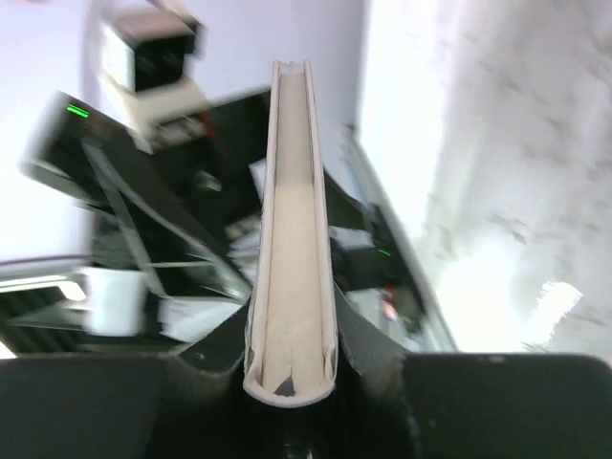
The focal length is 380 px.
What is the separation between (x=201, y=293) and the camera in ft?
0.742

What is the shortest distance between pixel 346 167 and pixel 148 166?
603 millimetres

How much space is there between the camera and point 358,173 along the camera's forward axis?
2.418 feet

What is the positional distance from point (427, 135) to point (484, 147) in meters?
0.114

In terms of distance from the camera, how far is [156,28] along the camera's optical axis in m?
0.206

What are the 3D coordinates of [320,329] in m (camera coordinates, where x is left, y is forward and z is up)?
(-0.003, 0.075, -0.020)

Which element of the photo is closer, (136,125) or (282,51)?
(136,125)

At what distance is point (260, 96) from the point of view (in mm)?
261

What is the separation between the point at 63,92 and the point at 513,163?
65.2 centimetres

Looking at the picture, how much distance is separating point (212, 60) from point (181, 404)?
63.9 centimetres

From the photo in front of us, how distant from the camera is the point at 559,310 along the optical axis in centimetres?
23.5

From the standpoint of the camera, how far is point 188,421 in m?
0.039

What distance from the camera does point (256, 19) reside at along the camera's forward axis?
56.0cm

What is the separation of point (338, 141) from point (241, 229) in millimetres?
506

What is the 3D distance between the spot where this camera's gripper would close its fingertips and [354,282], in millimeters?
340

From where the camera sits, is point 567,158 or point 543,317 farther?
point 543,317

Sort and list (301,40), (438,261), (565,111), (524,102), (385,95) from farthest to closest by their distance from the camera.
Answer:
(301,40)
(385,95)
(438,261)
(524,102)
(565,111)

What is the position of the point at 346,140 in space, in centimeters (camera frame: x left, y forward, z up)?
(-8.3, 73.0, 17.6)

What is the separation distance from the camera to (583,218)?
0.685ft

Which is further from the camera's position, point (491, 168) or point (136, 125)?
point (491, 168)

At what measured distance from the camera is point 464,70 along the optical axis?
0.318 m

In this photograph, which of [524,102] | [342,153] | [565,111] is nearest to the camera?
[565,111]

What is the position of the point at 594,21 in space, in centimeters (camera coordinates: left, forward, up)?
(-14.9, 19.0, 10.7)

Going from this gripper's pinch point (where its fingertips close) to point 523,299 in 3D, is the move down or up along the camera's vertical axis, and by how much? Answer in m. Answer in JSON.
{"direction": "down", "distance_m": 0.030}

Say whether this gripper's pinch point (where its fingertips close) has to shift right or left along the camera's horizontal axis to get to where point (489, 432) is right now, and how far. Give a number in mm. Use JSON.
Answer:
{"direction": "right", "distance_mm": 17}

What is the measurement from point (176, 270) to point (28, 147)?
2.012ft

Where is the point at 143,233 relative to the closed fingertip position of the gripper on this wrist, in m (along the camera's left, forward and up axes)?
(0.089, 0.063, 0.019)
